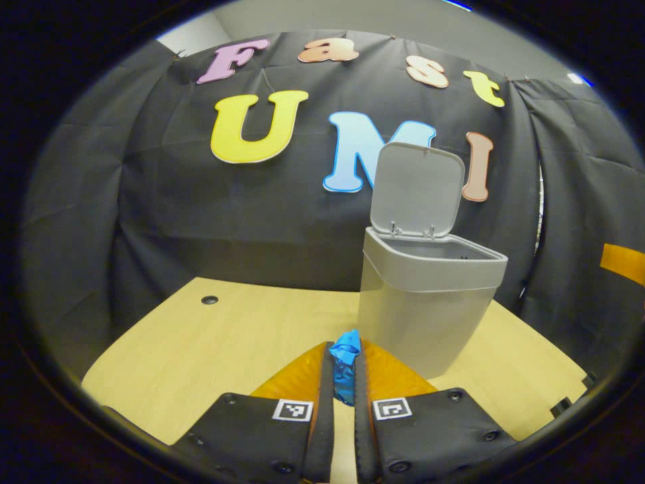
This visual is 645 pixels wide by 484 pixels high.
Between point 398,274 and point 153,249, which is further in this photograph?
point 153,249

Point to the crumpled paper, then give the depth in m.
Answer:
(345, 366), 0.104 m

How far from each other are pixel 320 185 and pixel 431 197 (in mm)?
373

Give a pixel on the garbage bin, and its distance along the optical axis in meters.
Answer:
[424,302], 0.256 meters

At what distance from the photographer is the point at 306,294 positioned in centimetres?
74.2

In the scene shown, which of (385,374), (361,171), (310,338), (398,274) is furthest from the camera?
(361,171)

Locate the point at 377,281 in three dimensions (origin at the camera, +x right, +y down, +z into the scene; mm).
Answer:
(89, 73, 336)

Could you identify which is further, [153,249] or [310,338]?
[153,249]

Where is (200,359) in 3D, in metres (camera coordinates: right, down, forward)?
(-0.273, 0.285, 0.347)

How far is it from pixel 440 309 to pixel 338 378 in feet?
0.759

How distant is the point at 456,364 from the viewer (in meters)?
0.350

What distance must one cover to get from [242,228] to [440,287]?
67.0cm

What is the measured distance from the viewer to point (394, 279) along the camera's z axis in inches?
10.29

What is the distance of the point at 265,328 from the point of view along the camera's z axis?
50.6cm

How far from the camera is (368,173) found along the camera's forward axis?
66.8cm

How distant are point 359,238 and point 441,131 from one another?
22.94 inches

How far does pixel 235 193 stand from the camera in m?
0.698

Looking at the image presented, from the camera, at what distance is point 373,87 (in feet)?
1.933

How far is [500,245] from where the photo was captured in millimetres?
742
